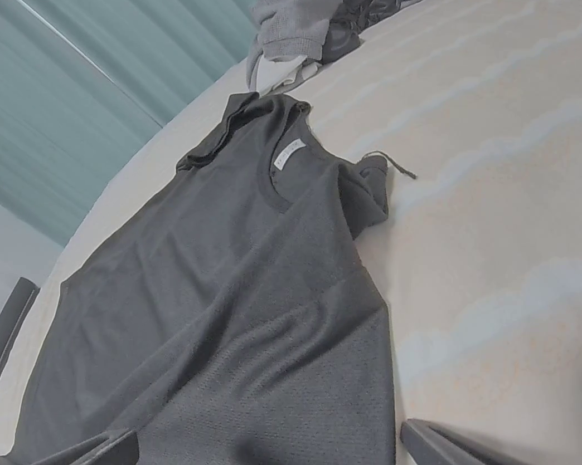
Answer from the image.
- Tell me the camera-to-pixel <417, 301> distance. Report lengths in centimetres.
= 10.9
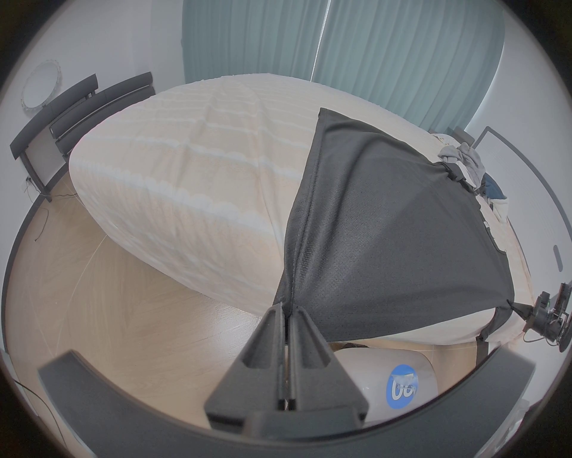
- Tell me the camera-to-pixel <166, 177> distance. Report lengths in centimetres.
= 14.3
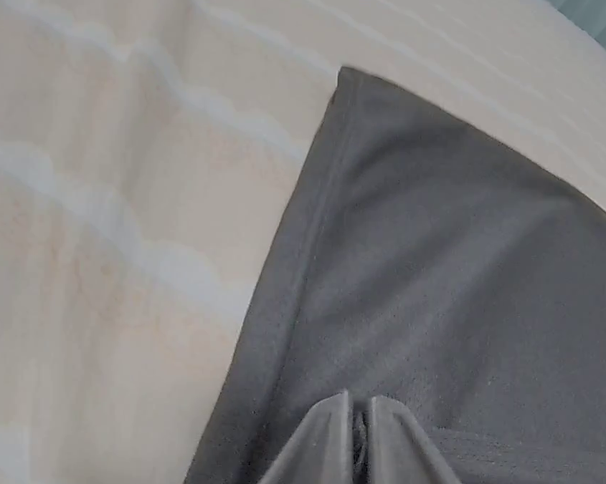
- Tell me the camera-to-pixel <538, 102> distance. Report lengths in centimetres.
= 30.3
